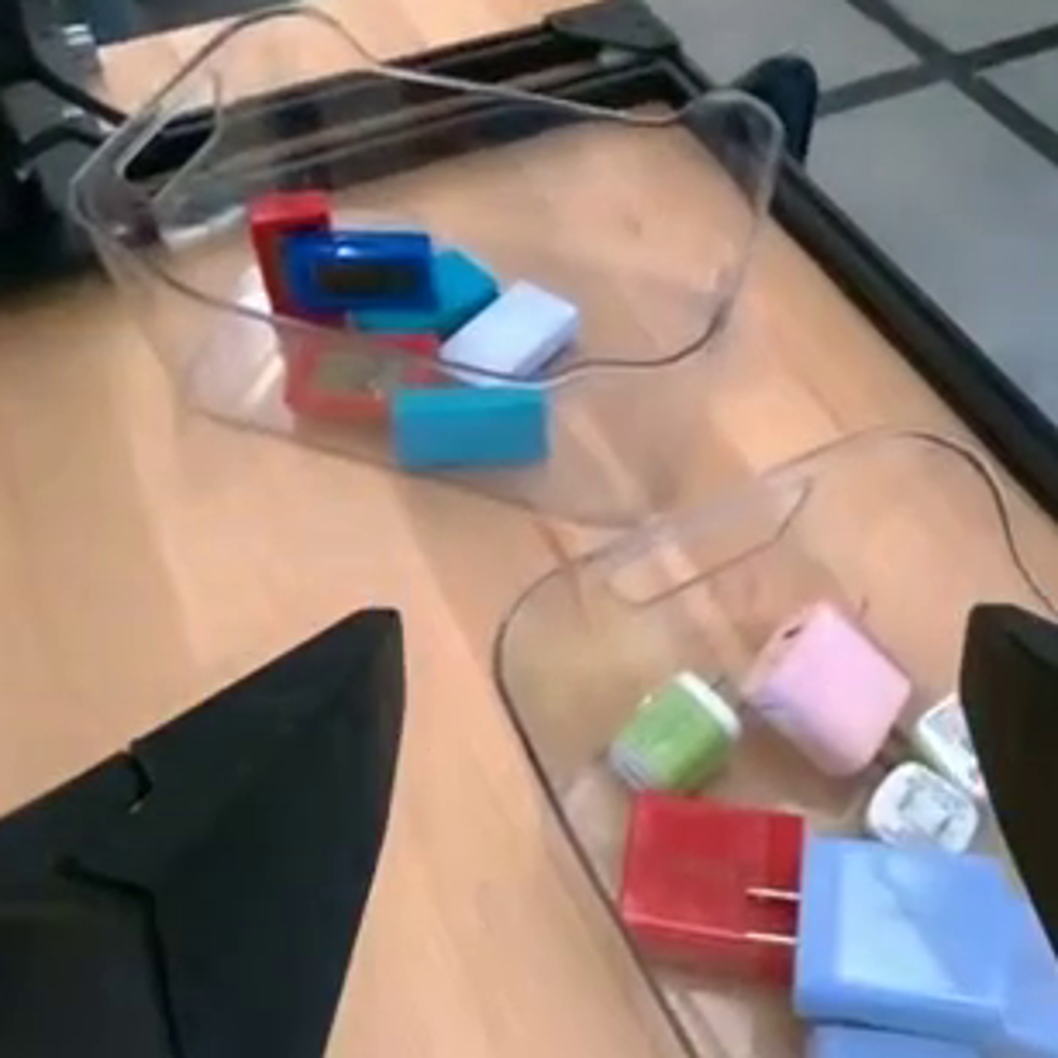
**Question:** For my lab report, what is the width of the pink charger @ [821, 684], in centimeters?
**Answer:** Somewhere near 4.8 cm.

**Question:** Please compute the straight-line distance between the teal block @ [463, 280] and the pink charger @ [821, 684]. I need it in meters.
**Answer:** About 0.254 m.

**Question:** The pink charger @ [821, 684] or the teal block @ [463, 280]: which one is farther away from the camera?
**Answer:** It would be the teal block.

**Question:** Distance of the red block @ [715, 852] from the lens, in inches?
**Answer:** That's 13.7 in.

